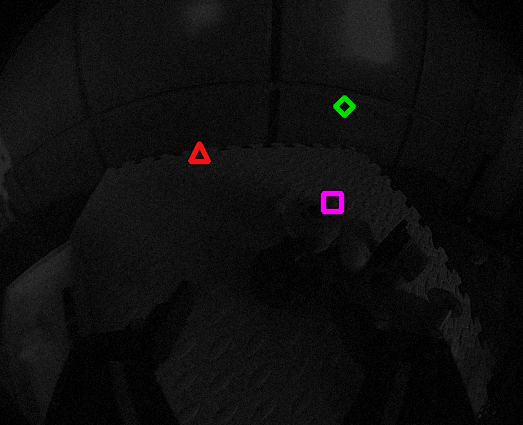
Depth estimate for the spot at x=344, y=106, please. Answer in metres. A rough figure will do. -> 0.35 meters.
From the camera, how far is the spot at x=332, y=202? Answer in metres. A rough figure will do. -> 0.28 meters.
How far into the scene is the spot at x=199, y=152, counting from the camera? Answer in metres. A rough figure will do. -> 0.38 meters.
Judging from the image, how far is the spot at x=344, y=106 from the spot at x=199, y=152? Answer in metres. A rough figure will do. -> 0.32 meters.
